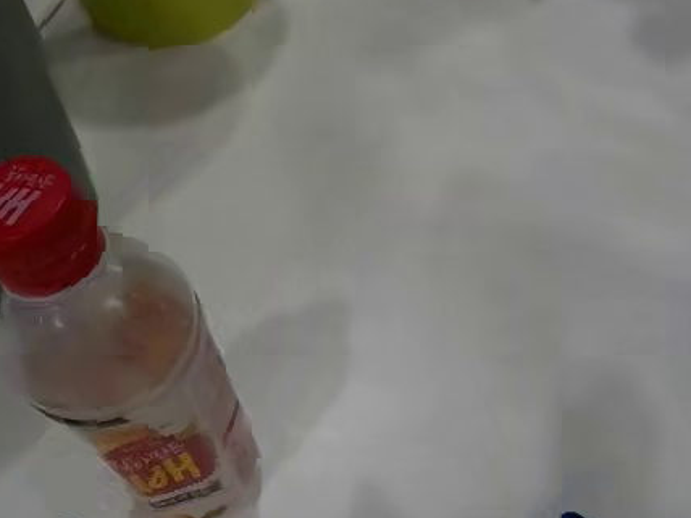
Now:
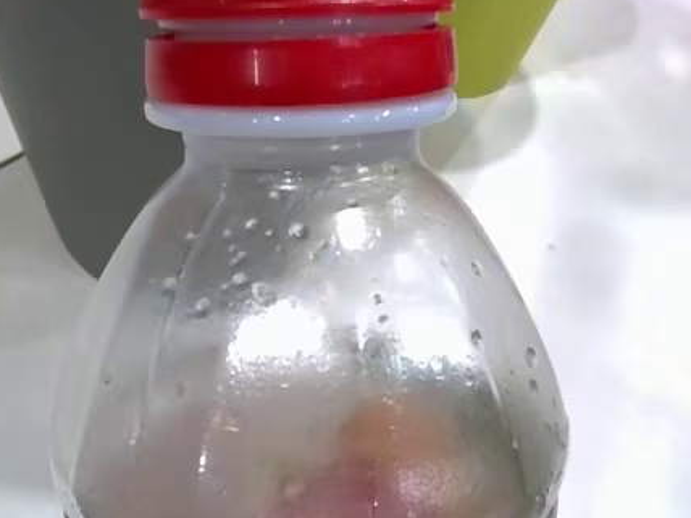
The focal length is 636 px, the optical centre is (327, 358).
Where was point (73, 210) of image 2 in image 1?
out of view
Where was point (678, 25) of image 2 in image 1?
out of view
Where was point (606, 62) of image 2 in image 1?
out of view
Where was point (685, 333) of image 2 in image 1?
[469, 152]
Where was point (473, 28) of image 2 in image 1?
out of view
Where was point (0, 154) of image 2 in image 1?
out of view
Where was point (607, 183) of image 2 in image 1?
[368, 51]
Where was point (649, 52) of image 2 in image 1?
out of view
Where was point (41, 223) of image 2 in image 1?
out of view
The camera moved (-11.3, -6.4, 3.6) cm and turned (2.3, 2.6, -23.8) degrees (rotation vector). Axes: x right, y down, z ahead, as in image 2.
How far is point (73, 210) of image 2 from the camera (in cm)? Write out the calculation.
In image 1: out of view, so can't triangulate
Depth by eye: about 30.6 cm
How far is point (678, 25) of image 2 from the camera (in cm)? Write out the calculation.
In image 1: out of view, so can't triangulate
Depth by eye: about 64.2 cm
